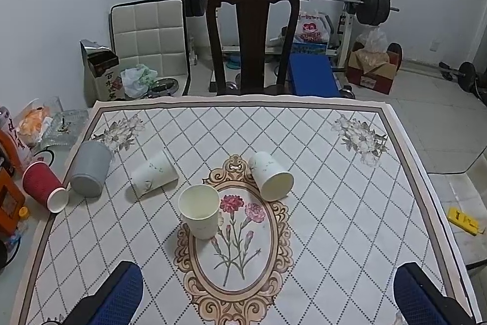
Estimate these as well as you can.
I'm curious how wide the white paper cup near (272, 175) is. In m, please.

0.064 m

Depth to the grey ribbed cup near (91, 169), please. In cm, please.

56.6 cm

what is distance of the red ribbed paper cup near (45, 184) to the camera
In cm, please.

53.3 cm

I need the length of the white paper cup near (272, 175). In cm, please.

10.8 cm

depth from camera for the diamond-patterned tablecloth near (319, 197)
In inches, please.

25.0 in

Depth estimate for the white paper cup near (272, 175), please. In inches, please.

22.7 in

